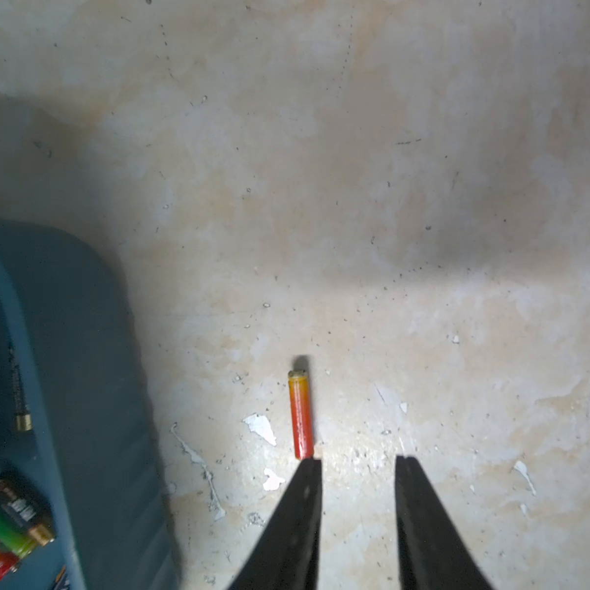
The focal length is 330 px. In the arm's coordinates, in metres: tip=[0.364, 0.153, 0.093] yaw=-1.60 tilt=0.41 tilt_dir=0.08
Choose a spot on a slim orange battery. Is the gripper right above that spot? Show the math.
Slim orange battery: pixel (299, 388)
Going straight down, the gripper lands at: (350, 383)
Gap right in the picture ≈ -0.026 m
Gap up in the picture ≈ 0.000 m
Picture right, in the arm's axes = (cos(yaw), sin(yaw)) = (cos(-1.60), sin(-1.60)) = (-0.029, -1.000)
Picture up, in the arm's axes = (-sin(yaw), cos(yaw)) = (1.000, -0.029)
Move = gap right × picture right + gap up × picture up = -0.026 × (-0.029, -1.000) + 0.000 × (1.000, -0.029) = (0.001, 0.026) m
Target = tip + move = (0.364, 0.153) + (0.001, 0.026) = (0.365, 0.179) m
Distance to move = √(0.001² + 0.026²) = 0.026 m
Lined up (within 0.02 m)? 0.026 ≥ 0.02, so no
